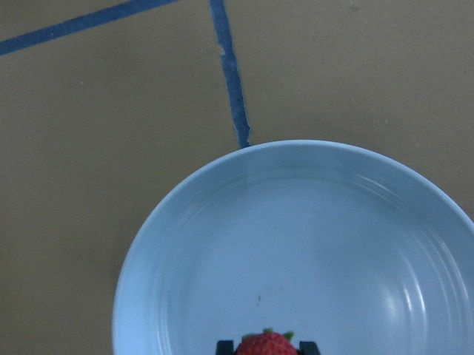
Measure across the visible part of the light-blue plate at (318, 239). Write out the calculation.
Real size ≈ 10.6 cm
Opposite edges: (293, 140), (293, 330)
Size in the image = 330 - 140 = 190 px
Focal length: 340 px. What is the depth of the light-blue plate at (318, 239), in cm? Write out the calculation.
Depth = focal length × real size / size in the image = 340 × 10.6 / 190 = 19.0 cm
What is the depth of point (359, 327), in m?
0.187
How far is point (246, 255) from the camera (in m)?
0.198
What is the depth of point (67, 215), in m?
0.223
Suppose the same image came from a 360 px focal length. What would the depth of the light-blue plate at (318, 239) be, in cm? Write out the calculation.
Depth = focal length × real size / size in the image = 360 × 10.6 / 190 = 20.1 cm
